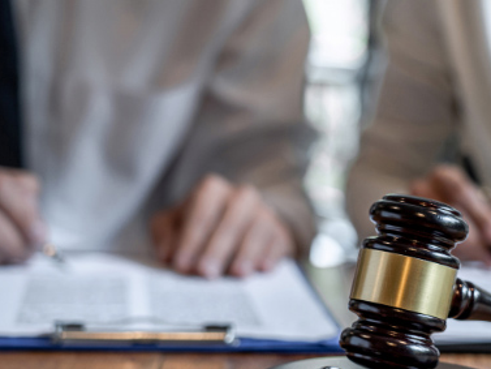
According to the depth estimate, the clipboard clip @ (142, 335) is 72.8 centimeters from the camera.
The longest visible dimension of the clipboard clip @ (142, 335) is 9.8 centimeters.
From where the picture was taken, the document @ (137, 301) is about 79.6 centimeters away.
